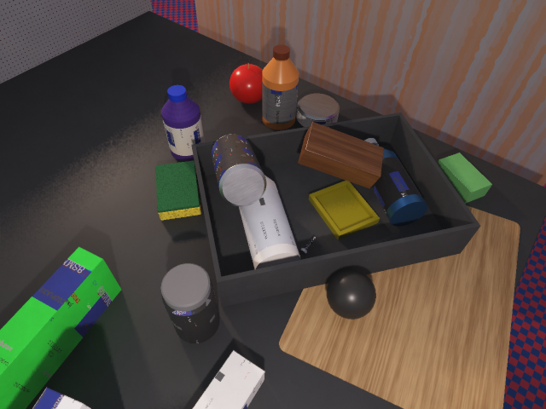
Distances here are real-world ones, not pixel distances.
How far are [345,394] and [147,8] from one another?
3.490 feet

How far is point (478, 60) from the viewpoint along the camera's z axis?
0.84m

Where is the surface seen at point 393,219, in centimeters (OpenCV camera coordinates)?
(19.1, 2.4, 63.5)

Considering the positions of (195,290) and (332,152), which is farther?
(332,152)

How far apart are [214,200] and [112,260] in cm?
18.7

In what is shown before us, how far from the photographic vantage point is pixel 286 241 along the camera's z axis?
0.56 meters

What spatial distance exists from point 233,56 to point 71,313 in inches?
27.56

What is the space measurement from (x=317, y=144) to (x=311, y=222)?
0.13 meters

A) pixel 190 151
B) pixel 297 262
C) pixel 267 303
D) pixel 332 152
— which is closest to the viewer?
pixel 297 262

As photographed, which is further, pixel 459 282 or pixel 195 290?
pixel 459 282

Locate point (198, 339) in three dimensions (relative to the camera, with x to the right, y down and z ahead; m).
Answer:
(-0.097, 0.175, 0.520)

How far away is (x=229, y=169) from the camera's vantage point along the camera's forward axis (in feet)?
1.75

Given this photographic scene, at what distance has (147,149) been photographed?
763 millimetres

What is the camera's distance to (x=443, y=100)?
948 millimetres

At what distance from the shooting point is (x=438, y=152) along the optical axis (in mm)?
777

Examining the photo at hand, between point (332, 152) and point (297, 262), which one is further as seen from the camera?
point (332, 152)

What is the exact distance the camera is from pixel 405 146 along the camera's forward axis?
2.367 feet

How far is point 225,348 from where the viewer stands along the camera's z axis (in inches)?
20.97

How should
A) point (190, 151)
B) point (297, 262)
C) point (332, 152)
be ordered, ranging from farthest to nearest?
point (190, 151)
point (332, 152)
point (297, 262)

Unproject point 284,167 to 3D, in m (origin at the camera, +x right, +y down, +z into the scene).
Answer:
(0.021, -0.068, 0.736)

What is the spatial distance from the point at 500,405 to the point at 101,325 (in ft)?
1.72

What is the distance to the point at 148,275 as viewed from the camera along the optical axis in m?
0.60

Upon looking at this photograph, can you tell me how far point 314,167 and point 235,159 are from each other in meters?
0.14
